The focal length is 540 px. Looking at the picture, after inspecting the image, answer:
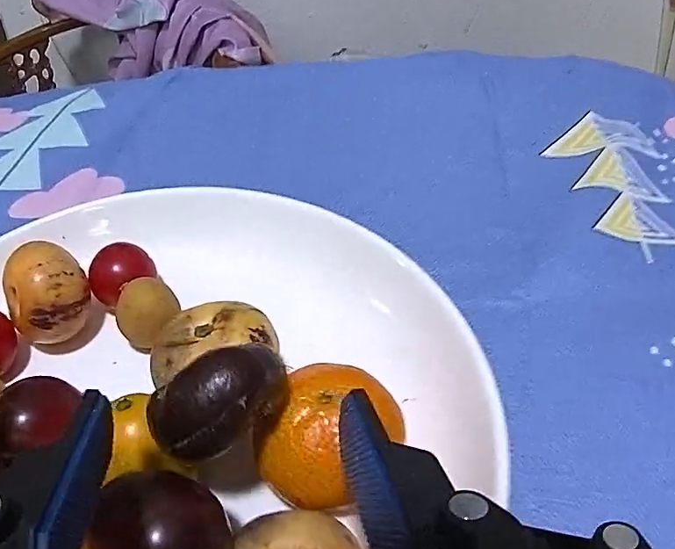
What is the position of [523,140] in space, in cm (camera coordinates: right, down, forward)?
(12.7, -8.7, 34.1)

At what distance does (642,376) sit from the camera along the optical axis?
213mm

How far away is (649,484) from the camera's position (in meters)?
0.177

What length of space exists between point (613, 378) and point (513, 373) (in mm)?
48

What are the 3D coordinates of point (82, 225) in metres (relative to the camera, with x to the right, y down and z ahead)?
(-0.122, -0.024, 0.241)

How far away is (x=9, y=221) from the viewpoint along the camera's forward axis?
293mm

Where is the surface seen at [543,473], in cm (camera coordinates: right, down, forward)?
(8.0, 7.3, 18.4)

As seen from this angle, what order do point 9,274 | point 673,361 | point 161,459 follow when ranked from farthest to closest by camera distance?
point 673,361 → point 9,274 → point 161,459

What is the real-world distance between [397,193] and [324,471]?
18.7 centimetres

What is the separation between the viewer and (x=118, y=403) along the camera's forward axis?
155mm

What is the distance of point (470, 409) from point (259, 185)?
0.614 feet

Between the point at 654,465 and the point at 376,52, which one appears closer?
the point at 654,465

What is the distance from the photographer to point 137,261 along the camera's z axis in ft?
0.725

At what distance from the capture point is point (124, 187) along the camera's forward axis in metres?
0.309

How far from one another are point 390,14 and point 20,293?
3.684ft

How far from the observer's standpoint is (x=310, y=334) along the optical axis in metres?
0.221

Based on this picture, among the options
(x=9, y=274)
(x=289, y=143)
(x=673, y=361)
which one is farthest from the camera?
(x=289, y=143)

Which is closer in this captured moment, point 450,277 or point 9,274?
point 9,274

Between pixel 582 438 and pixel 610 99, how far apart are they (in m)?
0.295

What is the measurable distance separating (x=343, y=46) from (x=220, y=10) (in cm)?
43.5

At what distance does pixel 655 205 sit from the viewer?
0.957 ft

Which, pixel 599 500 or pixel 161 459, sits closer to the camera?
pixel 161 459

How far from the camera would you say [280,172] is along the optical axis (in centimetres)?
31.5
